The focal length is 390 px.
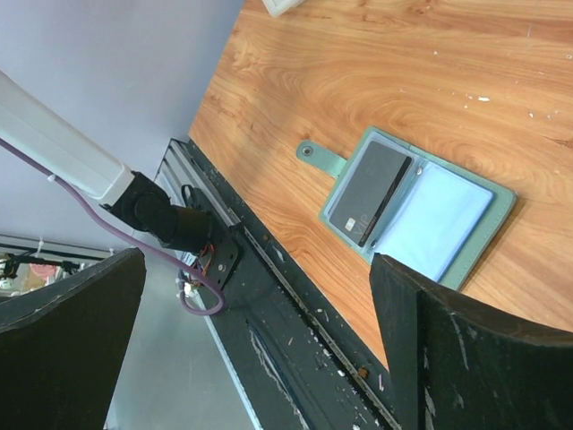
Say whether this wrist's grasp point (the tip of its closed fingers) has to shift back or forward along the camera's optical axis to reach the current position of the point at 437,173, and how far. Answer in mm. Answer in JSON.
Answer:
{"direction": "forward", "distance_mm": 147}

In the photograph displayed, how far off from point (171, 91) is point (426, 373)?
745 mm

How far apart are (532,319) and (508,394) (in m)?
0.208

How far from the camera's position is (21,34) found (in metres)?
0.586

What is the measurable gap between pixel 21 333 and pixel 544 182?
279 millimetres

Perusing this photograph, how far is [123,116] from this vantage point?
718 millimetres

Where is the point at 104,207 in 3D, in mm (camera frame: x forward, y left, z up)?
(453, 219, 9)

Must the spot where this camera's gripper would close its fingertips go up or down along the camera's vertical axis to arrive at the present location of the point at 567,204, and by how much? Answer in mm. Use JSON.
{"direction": "up", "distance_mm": 23}

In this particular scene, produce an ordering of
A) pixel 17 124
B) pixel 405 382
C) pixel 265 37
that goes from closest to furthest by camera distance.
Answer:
pixel 405 382 → pixel 17 124 → pixel 265 37

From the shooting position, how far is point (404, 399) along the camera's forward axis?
0.112 metres

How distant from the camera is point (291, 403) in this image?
0.367 meters

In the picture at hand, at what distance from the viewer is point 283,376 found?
38.7cm

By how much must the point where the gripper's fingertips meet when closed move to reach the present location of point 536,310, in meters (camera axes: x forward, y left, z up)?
(0.086, -0.162, -0.040)

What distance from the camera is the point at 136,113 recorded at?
727 millimetres

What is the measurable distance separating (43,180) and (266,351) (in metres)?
0.570

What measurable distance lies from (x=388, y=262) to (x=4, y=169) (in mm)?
769

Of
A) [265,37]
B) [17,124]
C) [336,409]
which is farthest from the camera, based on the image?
[265,37]

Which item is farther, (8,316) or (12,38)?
(12,38)

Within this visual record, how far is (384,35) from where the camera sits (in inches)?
15.12

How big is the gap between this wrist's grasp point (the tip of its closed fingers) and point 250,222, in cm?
35.6

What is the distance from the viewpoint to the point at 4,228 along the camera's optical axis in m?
0.713

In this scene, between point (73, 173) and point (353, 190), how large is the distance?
314mm

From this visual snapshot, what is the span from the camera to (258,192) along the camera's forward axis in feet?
1.638

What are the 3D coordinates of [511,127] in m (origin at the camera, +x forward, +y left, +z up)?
(0.270, -0.156, 0.060)

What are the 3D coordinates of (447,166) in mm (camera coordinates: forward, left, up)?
(295, -121, 37)

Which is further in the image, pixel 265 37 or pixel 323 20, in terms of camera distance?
pixel 265 37

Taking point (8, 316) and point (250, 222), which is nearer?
point (8, 316)
